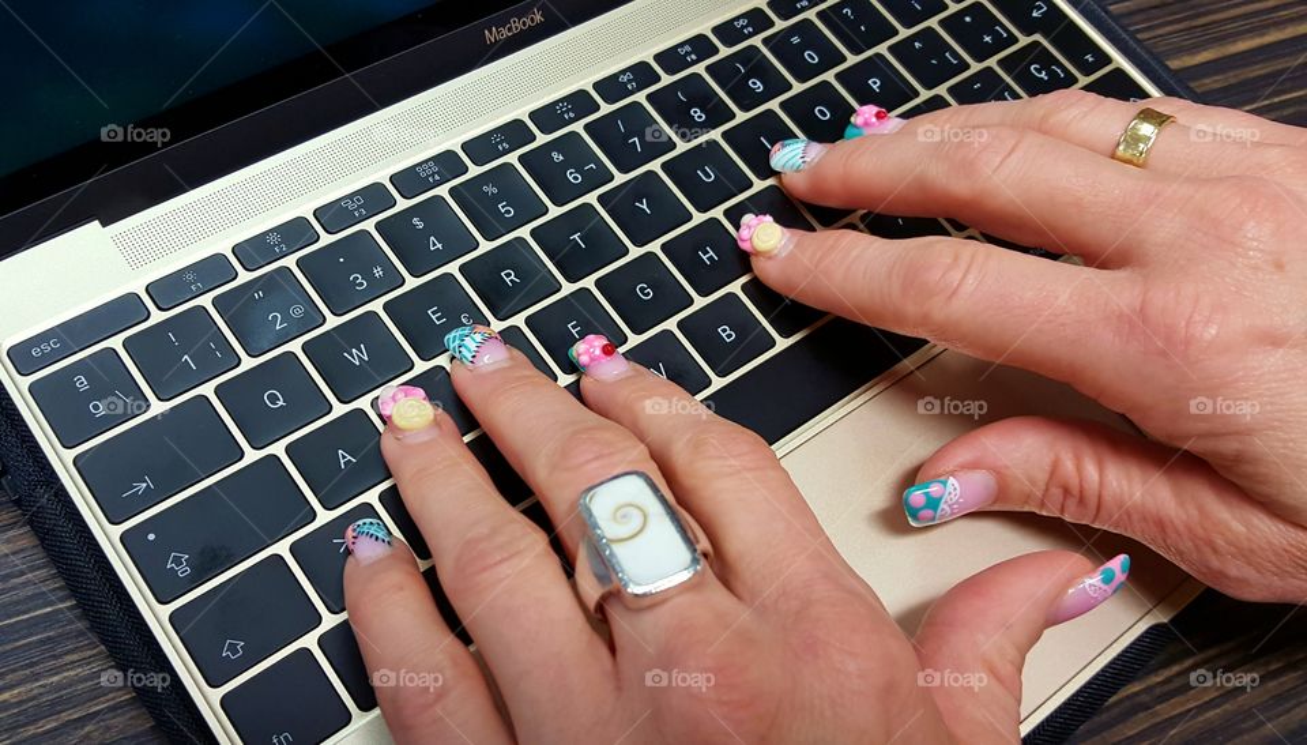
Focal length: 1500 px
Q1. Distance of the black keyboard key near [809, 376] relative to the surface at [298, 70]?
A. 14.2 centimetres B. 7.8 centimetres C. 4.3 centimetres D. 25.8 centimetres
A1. A.

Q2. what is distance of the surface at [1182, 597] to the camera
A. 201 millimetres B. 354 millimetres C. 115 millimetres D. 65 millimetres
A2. B.

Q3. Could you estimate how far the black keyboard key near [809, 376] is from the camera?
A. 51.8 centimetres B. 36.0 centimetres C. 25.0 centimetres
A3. B.

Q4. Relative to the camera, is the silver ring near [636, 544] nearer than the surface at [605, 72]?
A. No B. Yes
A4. B.

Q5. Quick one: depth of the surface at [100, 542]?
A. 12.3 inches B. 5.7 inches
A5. A.

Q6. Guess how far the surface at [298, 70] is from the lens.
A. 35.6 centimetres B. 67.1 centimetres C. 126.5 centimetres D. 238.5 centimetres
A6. A.

